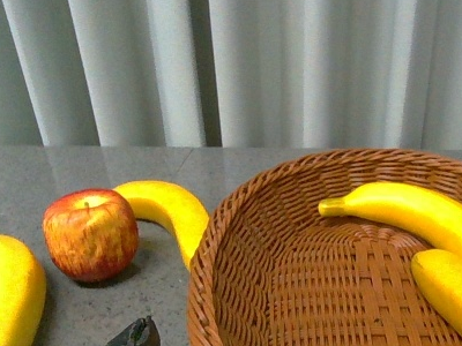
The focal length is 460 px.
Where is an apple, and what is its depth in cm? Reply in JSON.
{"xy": [90, 226], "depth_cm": 34.7}
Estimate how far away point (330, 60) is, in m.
0.590
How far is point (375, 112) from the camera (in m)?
0.642
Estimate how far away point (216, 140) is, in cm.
65.5
